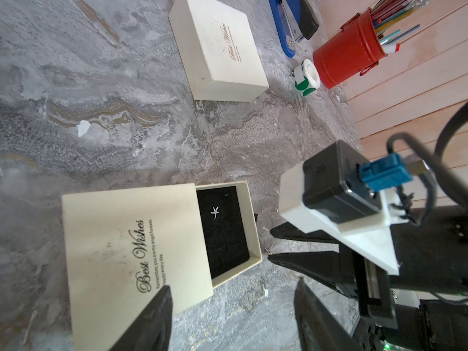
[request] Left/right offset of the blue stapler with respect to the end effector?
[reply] Looks like 10.6 cm to the right.
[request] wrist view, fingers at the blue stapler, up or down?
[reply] The gripper should go up.
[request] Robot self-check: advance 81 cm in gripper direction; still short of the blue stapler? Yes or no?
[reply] no
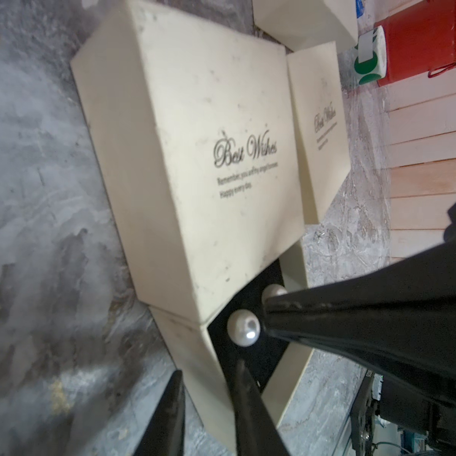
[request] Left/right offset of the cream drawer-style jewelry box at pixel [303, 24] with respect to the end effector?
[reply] Looks like 5.9 cm to the right.
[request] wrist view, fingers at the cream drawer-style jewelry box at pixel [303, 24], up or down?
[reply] The gripper should go up.
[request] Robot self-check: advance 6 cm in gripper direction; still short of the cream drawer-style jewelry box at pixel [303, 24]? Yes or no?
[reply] yes
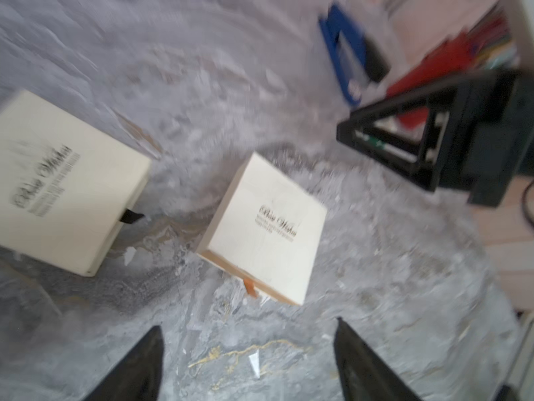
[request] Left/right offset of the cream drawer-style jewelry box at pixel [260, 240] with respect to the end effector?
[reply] Looks like 0.9 cm to the right.
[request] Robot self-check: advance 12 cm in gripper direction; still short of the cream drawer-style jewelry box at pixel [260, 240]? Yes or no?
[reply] no
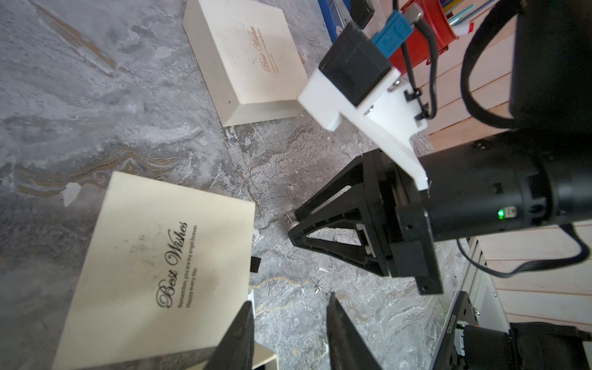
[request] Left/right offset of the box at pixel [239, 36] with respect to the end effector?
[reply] Looks like 4.1 cm to the left.
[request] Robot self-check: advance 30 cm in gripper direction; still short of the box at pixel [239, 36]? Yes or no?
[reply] no
